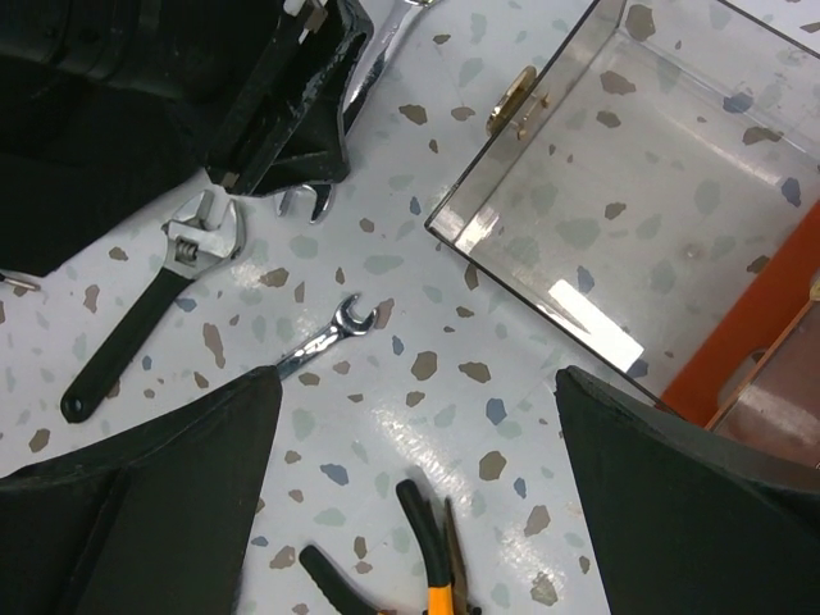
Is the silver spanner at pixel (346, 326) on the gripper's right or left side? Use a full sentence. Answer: Horizontally, the silver spanner at pixel (346, 326) is offset from the gripper to the left.
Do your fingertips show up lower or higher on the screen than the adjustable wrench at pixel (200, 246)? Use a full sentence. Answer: The fingertips are lower in the picture.
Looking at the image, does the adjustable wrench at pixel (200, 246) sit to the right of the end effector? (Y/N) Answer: N.
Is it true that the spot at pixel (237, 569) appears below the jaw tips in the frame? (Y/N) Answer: Y.
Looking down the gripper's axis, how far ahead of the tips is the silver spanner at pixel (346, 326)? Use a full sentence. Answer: The approach depth from the fingertips to the silver spanner at pixel (346, 326) is about 11.1 centimetres.
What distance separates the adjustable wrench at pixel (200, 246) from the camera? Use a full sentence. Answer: The camera's distance to the adjustable wrench at pixel (200, 246) comes out to 32.2 centimetres.
